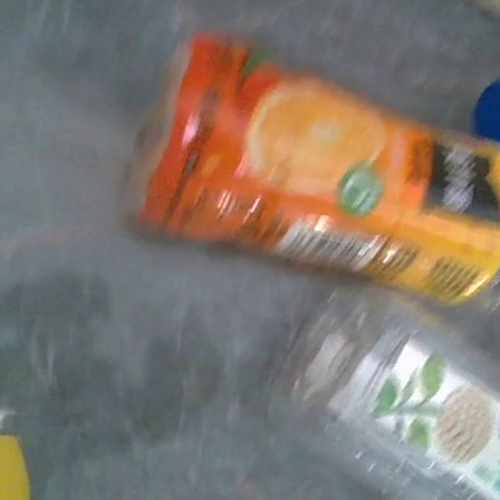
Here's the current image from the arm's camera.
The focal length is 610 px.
Of left or right, which half of the picture contains the small bottle at x=381, y=387?
right
Which side of the slim bottle at x=265, y=158 is the inner side, facing the small bottle at x=381, y=387, in the image, right or left?
right
In a NumPy image array indexed as img[row, col] with row 0 at the top, is the row index of the small bottle at x=381, y=387 larger than that of the slim bottle at x=265, y=158?
yes
